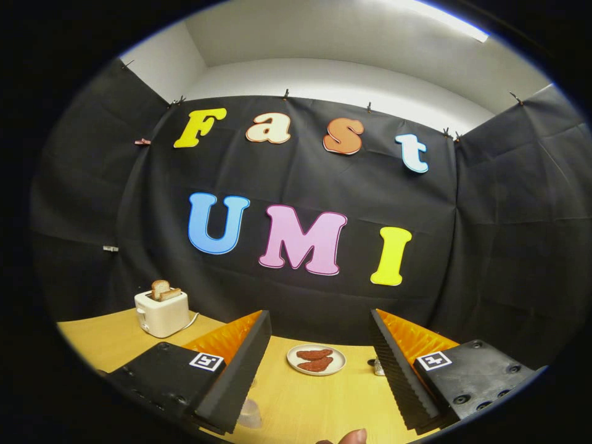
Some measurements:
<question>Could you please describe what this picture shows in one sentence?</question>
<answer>A fisheye view shows an open two-jawed gripper over a wooden table with a toaster and a plate of reddish-brown food, in front of a black curtain decorated with colourful letters.</answer>
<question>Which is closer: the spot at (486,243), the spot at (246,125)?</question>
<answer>spot at (486,243)</answer>
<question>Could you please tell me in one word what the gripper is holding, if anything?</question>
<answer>Nothing</answer>
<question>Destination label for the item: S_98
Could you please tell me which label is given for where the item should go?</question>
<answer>S_98</answer>
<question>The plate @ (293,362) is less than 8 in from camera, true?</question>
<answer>no</answer>
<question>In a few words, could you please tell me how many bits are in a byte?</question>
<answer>Eight bits</answer>
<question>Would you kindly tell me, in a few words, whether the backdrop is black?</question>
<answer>Yes, it is black.</answer>
